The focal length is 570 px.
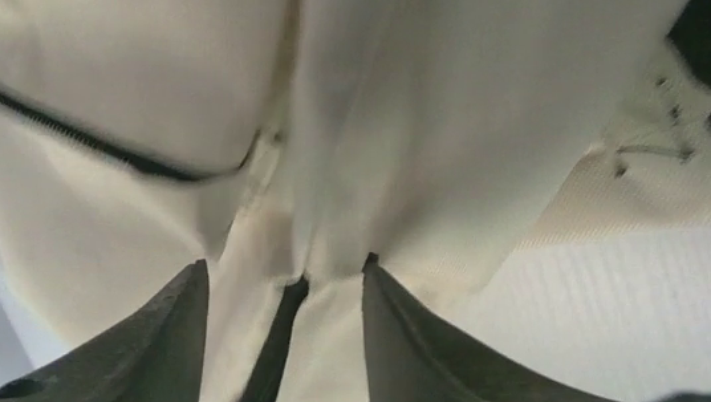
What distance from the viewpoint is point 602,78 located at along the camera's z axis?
0.13 m

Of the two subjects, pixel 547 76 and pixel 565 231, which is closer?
pixel 547 76

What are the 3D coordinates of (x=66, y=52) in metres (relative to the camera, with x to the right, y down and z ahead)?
(-0.076, -0.039, 0.144)

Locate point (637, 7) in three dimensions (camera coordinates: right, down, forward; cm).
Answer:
(5.5, -3.8, 12.0)

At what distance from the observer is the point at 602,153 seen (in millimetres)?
152

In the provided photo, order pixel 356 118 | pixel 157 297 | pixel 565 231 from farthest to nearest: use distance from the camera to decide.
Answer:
pixel 565 231 > pixel 356 118 > pixel 157 297

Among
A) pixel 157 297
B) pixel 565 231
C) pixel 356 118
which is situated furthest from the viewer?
pixel 565 231

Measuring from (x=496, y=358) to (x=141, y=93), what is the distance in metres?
0.10

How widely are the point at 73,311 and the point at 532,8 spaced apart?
0.724ft

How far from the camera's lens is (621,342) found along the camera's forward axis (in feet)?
0.59

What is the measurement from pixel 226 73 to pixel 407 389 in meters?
0.08

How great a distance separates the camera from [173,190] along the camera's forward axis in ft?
0.48

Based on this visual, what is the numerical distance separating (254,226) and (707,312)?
0.405 ft

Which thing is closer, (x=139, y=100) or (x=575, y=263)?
(x=139, y=100)

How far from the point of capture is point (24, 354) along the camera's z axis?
0.74 m

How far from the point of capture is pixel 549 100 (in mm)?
130

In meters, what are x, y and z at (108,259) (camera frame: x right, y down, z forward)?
(-0.104, 0.025, 0.230)

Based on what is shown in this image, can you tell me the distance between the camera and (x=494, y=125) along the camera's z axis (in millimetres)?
134

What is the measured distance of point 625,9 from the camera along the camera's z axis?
120mm

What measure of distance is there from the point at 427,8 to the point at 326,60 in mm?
25

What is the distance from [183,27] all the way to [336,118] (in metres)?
0.04

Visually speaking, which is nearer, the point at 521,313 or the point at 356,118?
the point at 356,118

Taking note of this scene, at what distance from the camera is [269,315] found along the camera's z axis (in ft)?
0.55
